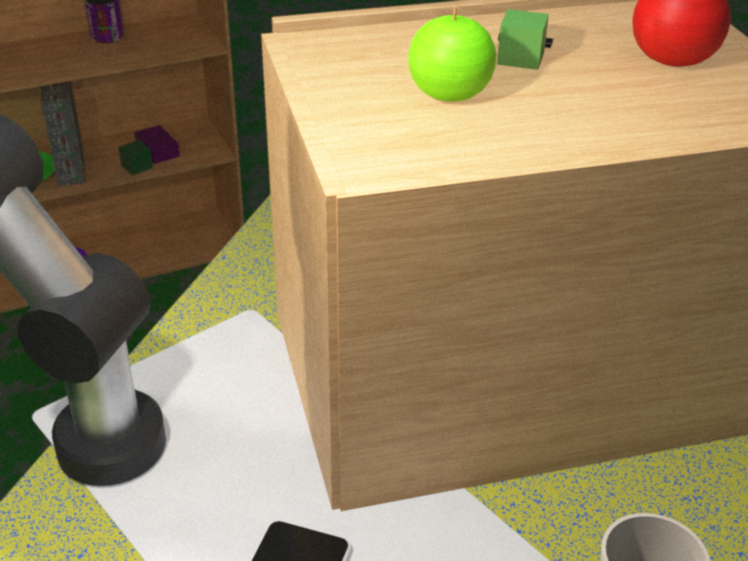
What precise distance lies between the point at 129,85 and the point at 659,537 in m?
2.079

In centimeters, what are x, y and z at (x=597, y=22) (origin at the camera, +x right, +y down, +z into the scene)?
(20.8, -24.0, 94.9)

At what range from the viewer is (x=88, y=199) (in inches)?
105.68

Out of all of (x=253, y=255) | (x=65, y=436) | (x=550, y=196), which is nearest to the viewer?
(x=550, y=196)

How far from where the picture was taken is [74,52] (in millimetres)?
2333

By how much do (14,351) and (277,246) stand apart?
1551 millimetres

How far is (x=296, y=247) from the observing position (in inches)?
34.86

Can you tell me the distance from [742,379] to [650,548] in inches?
8.95

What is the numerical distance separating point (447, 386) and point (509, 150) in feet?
0.672

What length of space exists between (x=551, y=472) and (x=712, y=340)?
189mm

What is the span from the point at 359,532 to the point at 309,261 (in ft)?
0.799

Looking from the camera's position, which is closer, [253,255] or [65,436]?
[65,436]

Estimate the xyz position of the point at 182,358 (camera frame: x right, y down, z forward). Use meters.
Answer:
(-0.198, 0.081, 1.059)

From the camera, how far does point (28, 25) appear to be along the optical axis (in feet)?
7.768

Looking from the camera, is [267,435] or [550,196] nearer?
[550,196]

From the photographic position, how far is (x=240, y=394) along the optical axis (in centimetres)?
101.7

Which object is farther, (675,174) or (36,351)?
(36,351)

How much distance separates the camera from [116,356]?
86.8cm

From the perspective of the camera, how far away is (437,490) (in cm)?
91.6

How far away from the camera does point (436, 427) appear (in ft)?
2.843

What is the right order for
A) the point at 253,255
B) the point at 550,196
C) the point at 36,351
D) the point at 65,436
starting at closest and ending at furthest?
the point at 550,196, the point at 36,351, the point at 65,436, the point at 253,255

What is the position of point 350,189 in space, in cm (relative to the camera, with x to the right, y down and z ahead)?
(-1.7, -6.3, 71.2)

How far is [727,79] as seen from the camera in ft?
2.810
